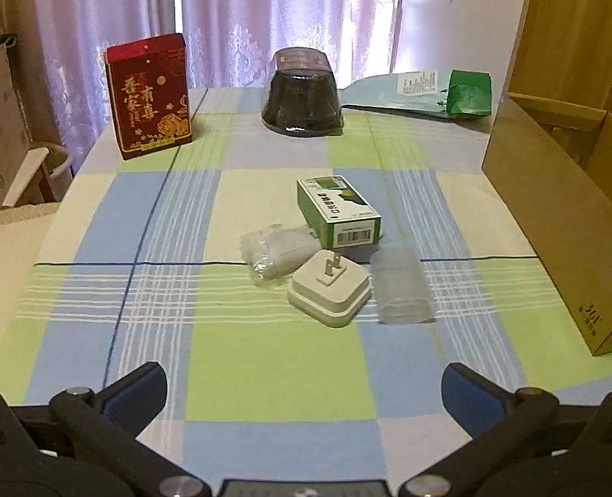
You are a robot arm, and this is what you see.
When the point at (222, 335) and the point at (287, 39) are compared by camera distance, the farther is the point at (287, 39).
Between the point at (460, 13) and the point at (136, 320), the lens is nearest to the point at (136, 320).
From the viewpoint of this photo, the point at (537, 380) is 32.4 centimeters away.
In camera coordinates, the point at (268, 371) has a depth of 32.8 centimeters.
Seen from the camera, the point at (266, 333) lies at a depth of 35.6 centimeters.
